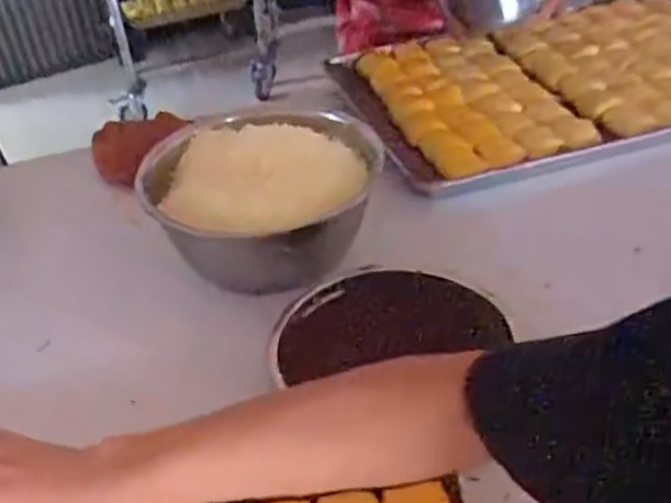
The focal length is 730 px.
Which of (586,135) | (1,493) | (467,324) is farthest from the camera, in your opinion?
(586,135)

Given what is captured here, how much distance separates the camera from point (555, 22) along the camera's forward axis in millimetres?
1272

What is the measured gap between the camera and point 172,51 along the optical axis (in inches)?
94.16

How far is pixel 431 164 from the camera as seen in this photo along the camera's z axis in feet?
3.006

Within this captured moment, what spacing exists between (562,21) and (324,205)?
717mm

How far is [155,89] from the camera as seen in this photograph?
2446 millimetres

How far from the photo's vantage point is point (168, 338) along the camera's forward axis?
39.98 inches

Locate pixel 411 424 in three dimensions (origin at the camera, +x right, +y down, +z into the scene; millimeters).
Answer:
(43, 102, 425)

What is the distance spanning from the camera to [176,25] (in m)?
2.307

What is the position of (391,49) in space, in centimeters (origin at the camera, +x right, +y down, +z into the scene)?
(8.0, -29.6, 113.8)

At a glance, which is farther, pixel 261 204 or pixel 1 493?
pixel 261 204

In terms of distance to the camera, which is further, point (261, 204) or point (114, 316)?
point (114, 316)

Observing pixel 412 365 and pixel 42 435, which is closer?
pixel 412 365

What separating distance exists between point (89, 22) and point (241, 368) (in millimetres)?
2102

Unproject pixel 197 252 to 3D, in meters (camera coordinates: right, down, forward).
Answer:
(-0.139, 0.002, 0.725)

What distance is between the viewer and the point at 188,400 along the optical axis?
1.059 meters

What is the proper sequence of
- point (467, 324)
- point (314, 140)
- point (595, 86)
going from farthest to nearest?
point (595, 86) → point (314, 140) → point (467, 324)

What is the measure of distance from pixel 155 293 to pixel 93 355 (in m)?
0.151

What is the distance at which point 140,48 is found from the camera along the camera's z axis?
233.8cm

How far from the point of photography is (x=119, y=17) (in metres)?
2.194

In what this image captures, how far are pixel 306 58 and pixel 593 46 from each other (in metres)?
1.519

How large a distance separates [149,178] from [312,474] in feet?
1.324

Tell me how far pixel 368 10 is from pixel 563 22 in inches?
12.11
